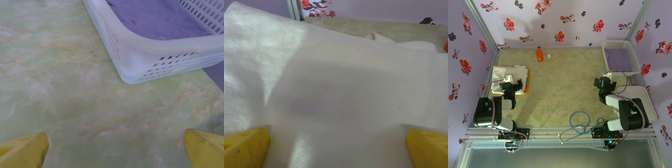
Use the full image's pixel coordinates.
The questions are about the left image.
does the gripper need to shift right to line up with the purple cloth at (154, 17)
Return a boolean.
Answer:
true
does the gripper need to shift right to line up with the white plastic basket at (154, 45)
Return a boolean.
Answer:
true
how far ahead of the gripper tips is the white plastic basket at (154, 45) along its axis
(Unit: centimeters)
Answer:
Estimated 3.9 cm.
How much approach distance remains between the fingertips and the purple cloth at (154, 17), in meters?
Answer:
Approx. 0.240 m.
